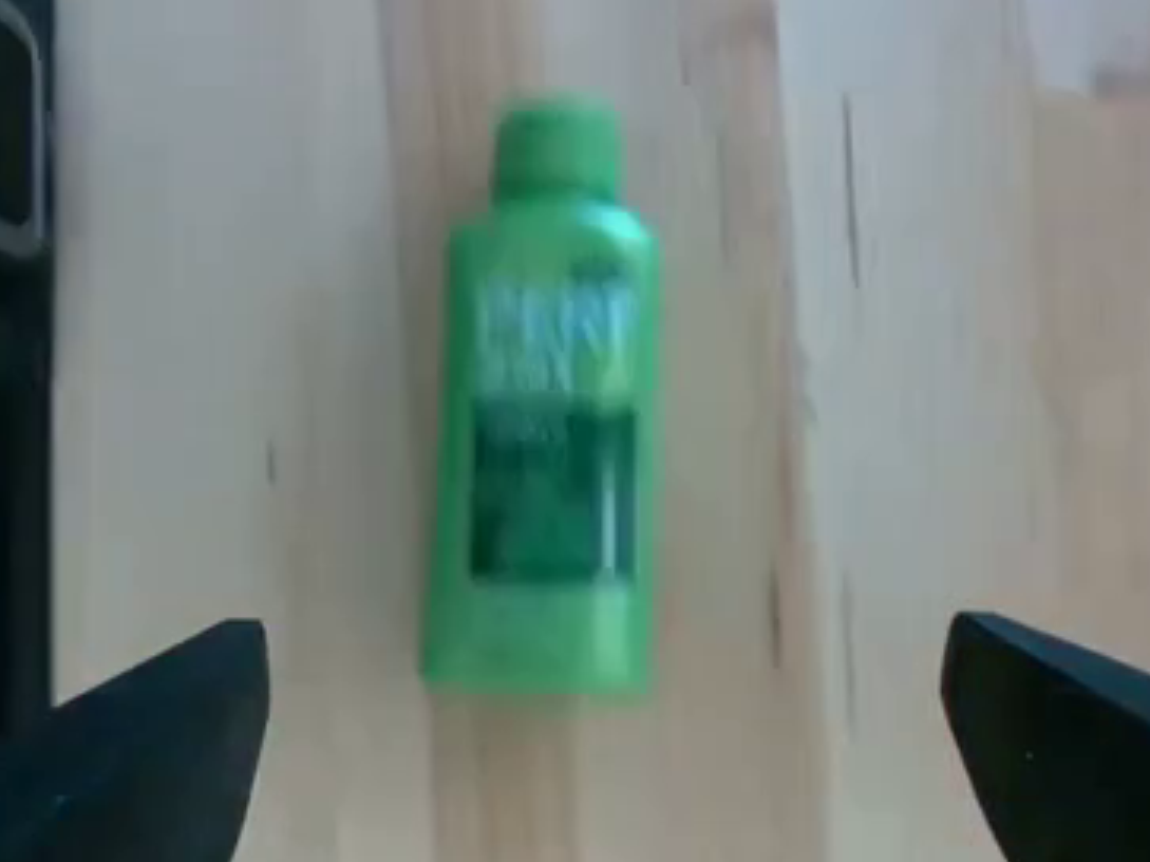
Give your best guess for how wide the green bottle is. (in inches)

Around 1.3 inches, I'd say.

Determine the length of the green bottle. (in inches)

I'd say 3.9 inches.

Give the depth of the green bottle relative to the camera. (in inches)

It's about 6.3 inches away.

